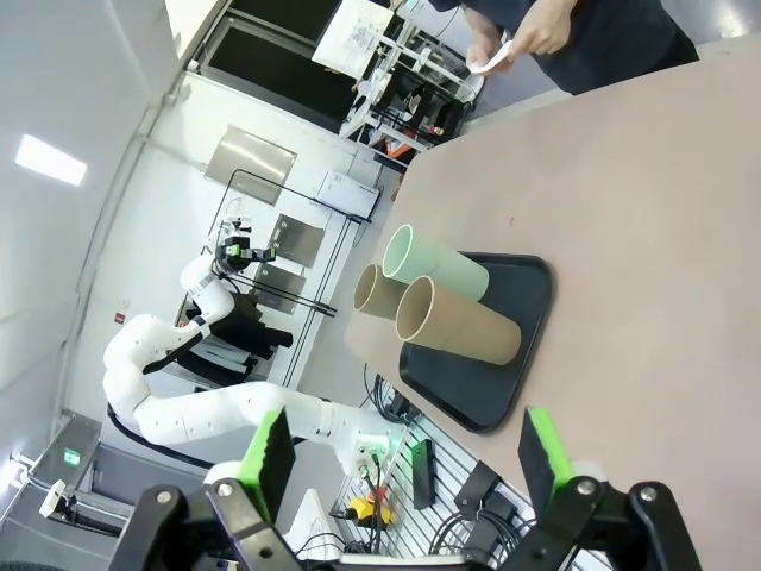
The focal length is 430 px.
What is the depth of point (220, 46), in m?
4.049
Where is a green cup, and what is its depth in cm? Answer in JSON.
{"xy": [413, 256], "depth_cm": 61.2}
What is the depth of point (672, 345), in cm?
35.6
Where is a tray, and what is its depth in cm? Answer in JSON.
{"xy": [477, 391], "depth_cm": 61.1}
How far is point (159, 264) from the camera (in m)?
4.082
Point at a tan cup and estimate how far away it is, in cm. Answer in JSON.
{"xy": [436, 318], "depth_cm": 49.7}
